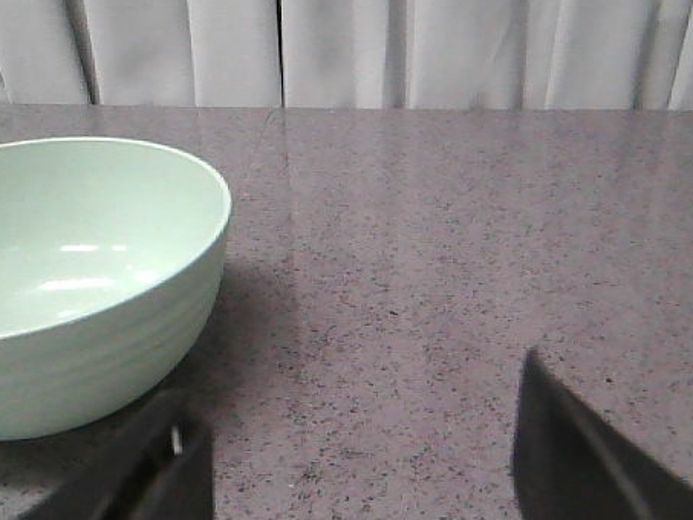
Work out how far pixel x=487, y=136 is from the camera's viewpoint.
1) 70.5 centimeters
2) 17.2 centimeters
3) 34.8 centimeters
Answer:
1)
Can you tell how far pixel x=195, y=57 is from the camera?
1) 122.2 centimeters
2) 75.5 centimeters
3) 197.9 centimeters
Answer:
2)
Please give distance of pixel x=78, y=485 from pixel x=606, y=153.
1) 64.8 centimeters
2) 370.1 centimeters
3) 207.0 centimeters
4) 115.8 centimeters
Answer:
1)
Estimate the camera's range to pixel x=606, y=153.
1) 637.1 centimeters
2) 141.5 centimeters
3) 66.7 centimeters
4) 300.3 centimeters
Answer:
3)
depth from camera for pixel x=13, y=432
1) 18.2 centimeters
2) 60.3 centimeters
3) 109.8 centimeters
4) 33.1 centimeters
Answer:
4)
